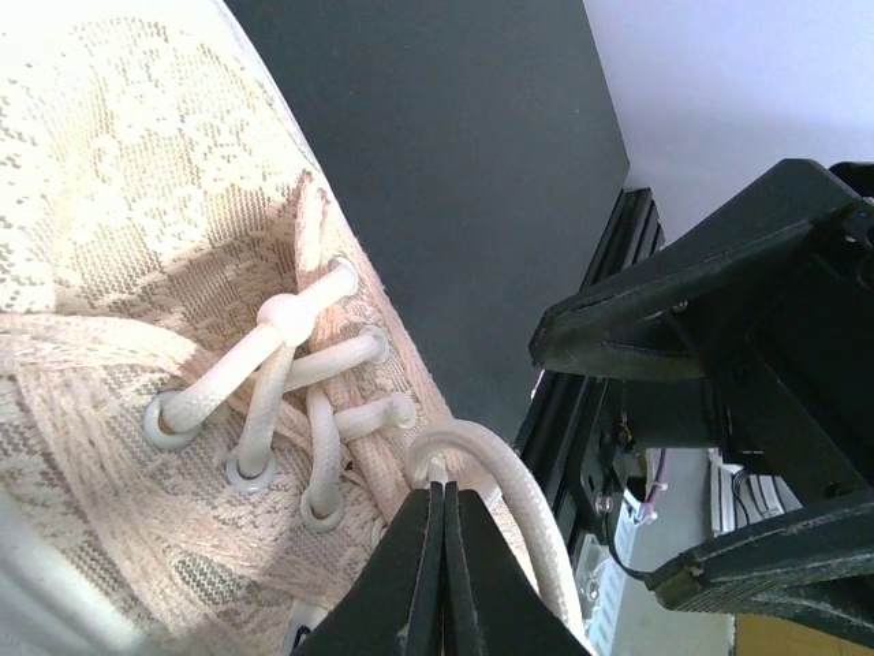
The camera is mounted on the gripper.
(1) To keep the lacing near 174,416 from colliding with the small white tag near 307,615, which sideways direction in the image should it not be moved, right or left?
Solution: right
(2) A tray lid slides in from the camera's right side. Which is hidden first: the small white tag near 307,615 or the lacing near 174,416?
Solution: the small white tag
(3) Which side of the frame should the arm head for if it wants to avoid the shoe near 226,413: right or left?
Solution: right
